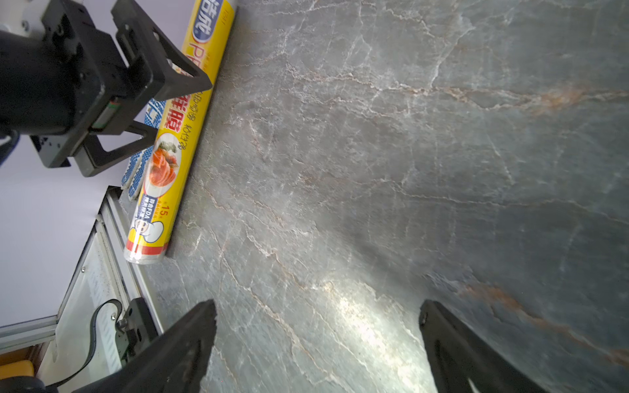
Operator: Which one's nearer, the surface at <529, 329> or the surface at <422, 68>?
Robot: surface at <529, 329>
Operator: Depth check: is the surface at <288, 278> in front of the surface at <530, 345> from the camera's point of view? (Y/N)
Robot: N.
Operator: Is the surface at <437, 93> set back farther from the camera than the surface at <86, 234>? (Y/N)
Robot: N.
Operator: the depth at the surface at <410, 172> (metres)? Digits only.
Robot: 0.142
